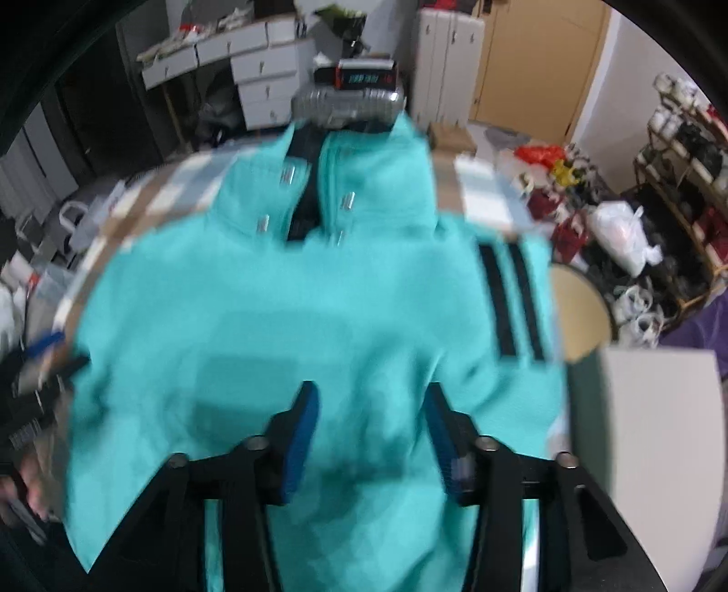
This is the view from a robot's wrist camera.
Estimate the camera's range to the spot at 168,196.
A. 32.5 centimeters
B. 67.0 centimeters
A. 32.5 centimeters
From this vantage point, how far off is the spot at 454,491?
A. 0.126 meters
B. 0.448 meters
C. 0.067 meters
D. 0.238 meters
C. 0.067 meters
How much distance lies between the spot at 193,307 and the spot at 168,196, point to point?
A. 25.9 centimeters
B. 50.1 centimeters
A. 25.9 centimeters
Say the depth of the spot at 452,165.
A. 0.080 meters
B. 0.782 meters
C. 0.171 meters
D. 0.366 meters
D. 0.366 meters
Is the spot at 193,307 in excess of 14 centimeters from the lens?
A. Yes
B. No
A. Yes
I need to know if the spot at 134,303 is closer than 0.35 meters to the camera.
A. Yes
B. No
A. Yes
